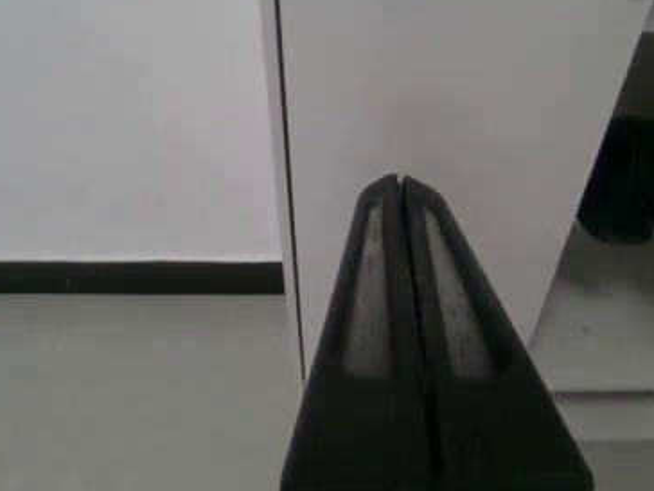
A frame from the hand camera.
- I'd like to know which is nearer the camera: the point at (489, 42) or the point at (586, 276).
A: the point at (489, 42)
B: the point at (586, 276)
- A
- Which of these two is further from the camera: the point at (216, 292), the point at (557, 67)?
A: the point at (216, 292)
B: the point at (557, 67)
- A
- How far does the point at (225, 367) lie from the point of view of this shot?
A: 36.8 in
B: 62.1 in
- A
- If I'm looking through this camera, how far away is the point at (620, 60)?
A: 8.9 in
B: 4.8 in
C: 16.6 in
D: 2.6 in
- C
